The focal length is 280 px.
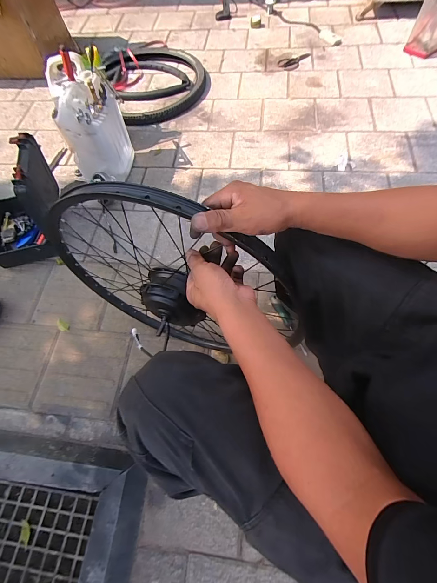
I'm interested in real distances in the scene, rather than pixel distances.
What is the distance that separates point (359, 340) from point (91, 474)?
2.261ft

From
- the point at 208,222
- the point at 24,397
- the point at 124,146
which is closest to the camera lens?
the point at 208,222

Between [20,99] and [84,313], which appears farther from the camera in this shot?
[20,99]

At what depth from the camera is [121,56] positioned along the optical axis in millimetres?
1425

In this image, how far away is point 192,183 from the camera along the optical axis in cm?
113.2

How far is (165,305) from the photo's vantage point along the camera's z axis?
22.01 inches

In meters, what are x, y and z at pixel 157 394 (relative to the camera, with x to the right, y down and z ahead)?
(-0.068, 0.117, 0.312)

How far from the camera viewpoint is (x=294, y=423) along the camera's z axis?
0.27 m

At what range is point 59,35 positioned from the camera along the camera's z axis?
1.44 m

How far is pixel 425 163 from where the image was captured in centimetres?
112.2

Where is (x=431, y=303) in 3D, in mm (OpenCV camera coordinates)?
(276, 16, 358)

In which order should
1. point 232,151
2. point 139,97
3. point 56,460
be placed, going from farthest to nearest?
1. point 139,97
2. point 232,151
3. point 56,460

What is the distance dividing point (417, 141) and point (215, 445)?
1.47 m

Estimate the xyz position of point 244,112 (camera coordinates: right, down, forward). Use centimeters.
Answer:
(12.7, -86.1, 133.3)

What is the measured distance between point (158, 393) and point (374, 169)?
4.064 feet

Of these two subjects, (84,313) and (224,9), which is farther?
(224,9)

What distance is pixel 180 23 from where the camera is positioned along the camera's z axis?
1695 mm

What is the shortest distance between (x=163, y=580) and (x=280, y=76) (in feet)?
6.53

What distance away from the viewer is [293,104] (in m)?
1.35

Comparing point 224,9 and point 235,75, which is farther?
point 224,9

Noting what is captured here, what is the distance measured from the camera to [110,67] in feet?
4.65

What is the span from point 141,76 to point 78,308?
51.96 inches

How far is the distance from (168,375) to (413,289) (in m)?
0.34
